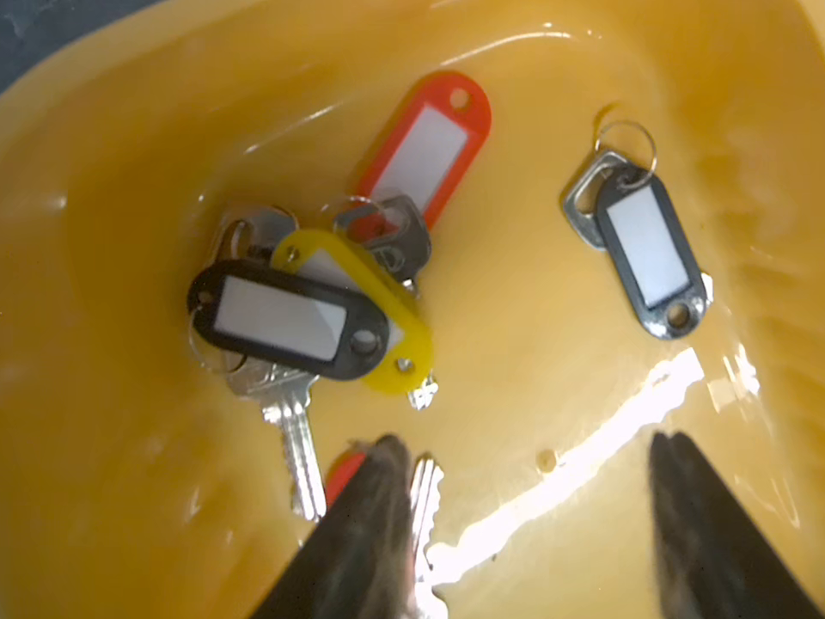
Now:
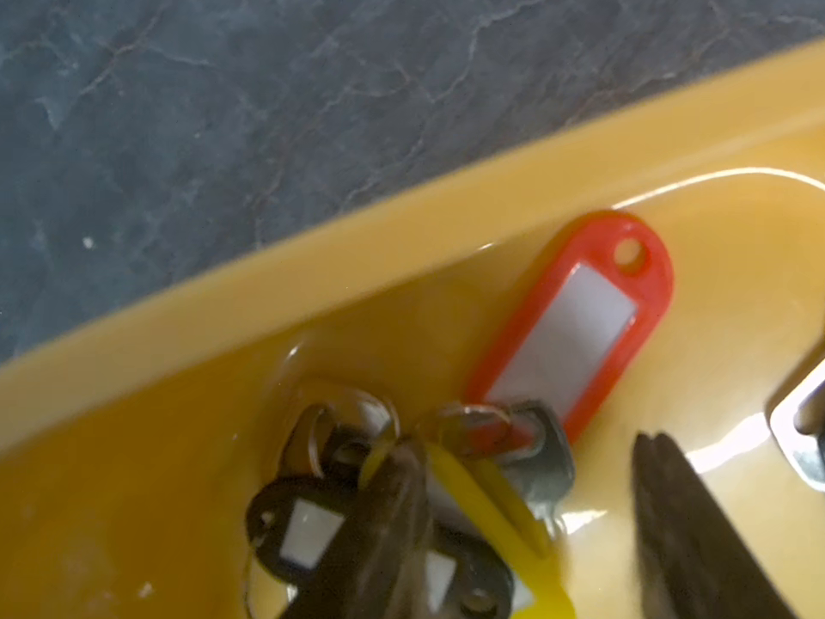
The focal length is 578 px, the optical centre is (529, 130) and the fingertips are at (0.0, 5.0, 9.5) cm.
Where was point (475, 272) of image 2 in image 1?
[351, 119]
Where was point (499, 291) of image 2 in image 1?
[370, 131]
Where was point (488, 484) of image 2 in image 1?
[367, 259]
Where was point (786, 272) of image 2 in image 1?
[566, 106]
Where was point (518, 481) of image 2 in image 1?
[390, 255]
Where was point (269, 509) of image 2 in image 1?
[204, 289]
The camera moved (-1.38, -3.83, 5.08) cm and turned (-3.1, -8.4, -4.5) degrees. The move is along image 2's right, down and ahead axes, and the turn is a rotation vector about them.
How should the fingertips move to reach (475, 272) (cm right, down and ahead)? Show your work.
Same point in image 1: (351, 119)
Lens distortion: small
Corrected for the turn = (351, 119) rotated by (3.1, 8.4, 4.5) degrees = (442, 78)
Shift in y = 78 − 272 = -194 px
Pixels from centre = 78 − 130 = -52 px
Depth = (focal length × move down − pixels from centre × move ahead) / shift = (578 × (-3.83) − (-52) × 5.08) / (-194) = (-2213.74 − (-264.16)) / (-194) = -1949.58 / (-194) = 10.0 cm
Right of the camera ≈ -0.9 cm
Down from the camera ≈ 2.3 cm
Offset = (right, down, depth) − fingertips = (-0.9, 2.3, 10.0) − (0.0, 5.0, 9.5) = (-0.9, -2.7, 0.5) cm
Would the fingertips close on that exact spot? no
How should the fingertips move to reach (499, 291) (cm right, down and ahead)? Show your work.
Same point in image 1: (370, 131)
Lens distortion: small
Corrected for the turn = (370, 131) rotated by (3.1, 8.4, 4.5) degrees = (460, 91)
Shift in y = 91 − 291 = -200 px
Pixels from centre = 91 − 130 = -39 px
Depth = (focal length × move down − pixels from centre × move ahead) / shift = (578 × (-3.83) − (-39) × 5.08) / (-200) = (-2213.74 − (-198.12)) / (-200) = -2015.62 / (-200) = 10.1 cm
Right of the camera ≈ -0.5 cm
Down from the camera ≈ 2.6 cm
Offset = (right, down, depth) − fingertips = (-0.5, 2.6, 10.1) − (0.0, 5.0, 9.5) = (-0.5, -2.4, 0.6) cm
Would the fingertips close on that exact spot? no
